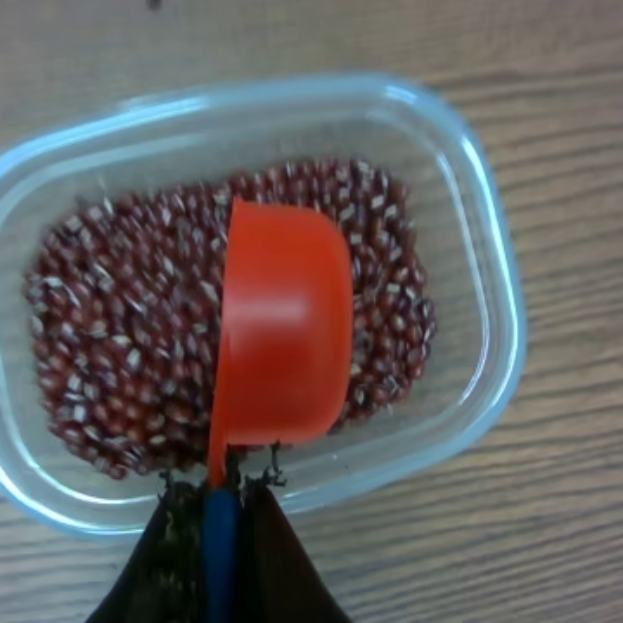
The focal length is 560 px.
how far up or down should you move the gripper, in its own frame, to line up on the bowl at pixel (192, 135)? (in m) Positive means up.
0.049
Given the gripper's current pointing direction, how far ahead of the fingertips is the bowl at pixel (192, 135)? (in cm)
9.7
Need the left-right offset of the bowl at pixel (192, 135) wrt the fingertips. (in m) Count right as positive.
-0.013
